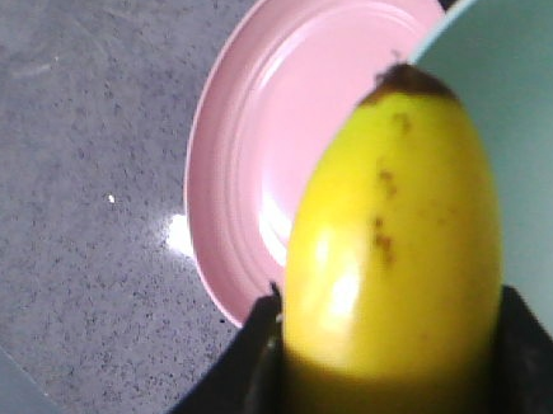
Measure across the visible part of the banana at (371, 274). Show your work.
Real size ≈ 3.2 cm
Opposite edges: (285, 274), (500, 276)
Size in the image = √((500 − 285)² + (276 − 274)²) = 215 px
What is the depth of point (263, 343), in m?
0.09
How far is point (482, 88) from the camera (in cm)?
20.0
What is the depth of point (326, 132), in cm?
34.0
